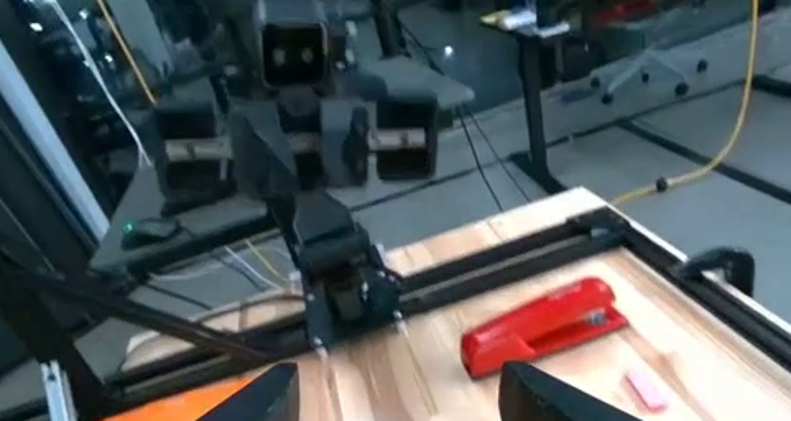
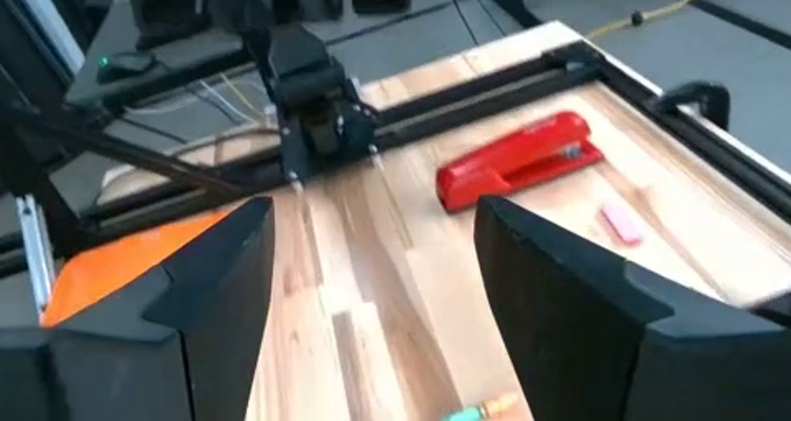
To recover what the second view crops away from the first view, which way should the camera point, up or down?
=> up
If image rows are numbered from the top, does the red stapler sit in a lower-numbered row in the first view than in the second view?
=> no
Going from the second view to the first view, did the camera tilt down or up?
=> up
